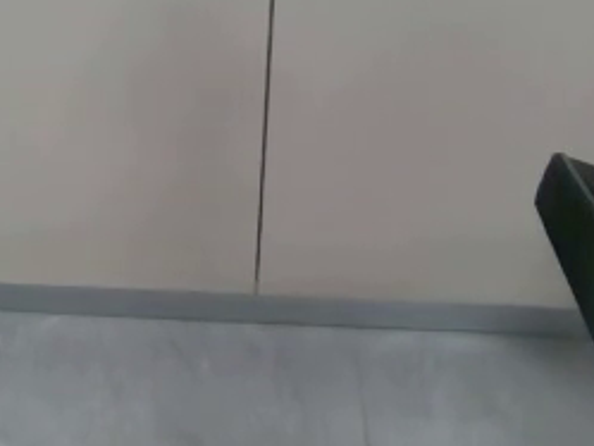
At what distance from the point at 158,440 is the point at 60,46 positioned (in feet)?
1.500

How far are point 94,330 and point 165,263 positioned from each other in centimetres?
20.5

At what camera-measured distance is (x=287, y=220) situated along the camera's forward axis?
2.587ft

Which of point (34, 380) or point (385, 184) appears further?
point (34, 380)

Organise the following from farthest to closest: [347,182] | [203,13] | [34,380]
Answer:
[34,380] > [347,182] > [203,13]

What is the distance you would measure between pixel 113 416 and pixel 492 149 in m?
0.505

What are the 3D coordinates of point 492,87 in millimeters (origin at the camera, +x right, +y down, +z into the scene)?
(160, -114, 678)

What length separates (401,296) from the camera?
0.869 meters

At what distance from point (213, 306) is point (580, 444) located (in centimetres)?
44.2

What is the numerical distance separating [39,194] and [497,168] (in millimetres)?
437

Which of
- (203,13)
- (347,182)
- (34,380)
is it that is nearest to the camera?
(203,13)

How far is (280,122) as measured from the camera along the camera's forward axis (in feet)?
2.296

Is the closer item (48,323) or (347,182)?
(347,182)

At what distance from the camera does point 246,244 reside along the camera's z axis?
810mm

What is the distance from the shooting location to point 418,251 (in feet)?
2.692

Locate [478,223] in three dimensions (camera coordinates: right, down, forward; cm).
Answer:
(17.3, 0.0, 79.3)

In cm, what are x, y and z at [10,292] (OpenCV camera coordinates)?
(-35.9, 8.6, 94.2)

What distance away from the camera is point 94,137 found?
2.311 ft

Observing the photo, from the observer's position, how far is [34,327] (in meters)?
0.960

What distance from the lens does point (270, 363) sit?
3.122 ft

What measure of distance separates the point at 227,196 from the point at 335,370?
299mm

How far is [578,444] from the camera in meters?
0.902

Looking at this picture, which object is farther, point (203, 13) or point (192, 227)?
point (192, 227)
